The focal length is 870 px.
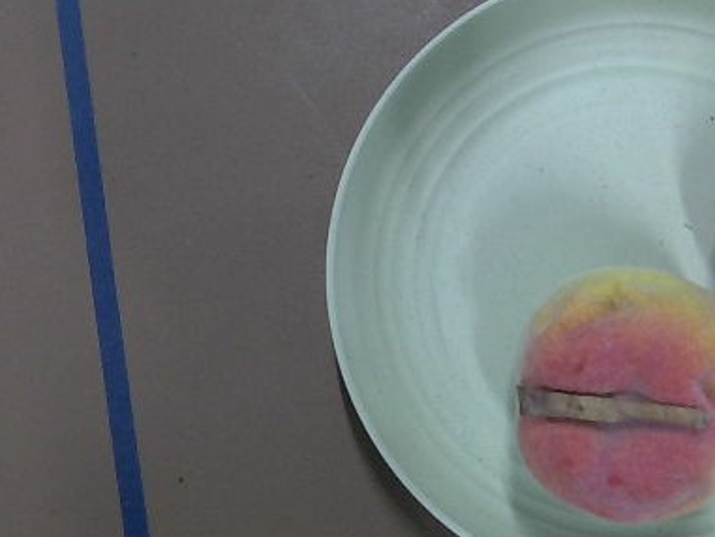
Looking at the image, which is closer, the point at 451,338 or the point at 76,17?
the point at 451,338

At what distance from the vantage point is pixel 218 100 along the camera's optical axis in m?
0.353

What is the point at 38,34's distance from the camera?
36.0 centimetres

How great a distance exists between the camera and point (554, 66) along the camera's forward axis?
33.5 cm

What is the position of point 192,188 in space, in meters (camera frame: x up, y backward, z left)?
(0.032, -0.350, 0.067)

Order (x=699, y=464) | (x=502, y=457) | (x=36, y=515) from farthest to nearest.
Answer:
(x=36, y=515) > (x=502, y=457) > (x=699, y=464)

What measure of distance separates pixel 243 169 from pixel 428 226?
0.079 meters

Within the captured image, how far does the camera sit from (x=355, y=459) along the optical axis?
0.336 meters

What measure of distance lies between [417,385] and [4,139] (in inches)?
7.74

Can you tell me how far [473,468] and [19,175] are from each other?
21.7 cm

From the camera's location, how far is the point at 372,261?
1.068 ft

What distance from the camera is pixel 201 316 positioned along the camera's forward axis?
34.6 cm

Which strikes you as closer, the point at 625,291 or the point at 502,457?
the point at 625,291

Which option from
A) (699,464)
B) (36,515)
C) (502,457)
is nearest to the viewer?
(699,464)

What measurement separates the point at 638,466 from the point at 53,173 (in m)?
0.250

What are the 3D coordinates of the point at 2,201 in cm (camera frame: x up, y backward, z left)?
(2.7, -35.5, 14.5)

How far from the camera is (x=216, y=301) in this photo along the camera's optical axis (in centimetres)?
34.6

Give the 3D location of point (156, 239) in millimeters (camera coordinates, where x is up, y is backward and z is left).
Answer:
(12, -350, 81)

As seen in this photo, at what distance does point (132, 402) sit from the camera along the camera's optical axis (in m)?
0.345

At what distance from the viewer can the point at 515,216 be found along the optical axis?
1.097ft

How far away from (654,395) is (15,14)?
0.291 meters

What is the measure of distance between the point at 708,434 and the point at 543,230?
0.345ft

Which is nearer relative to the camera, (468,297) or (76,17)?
(468,297)
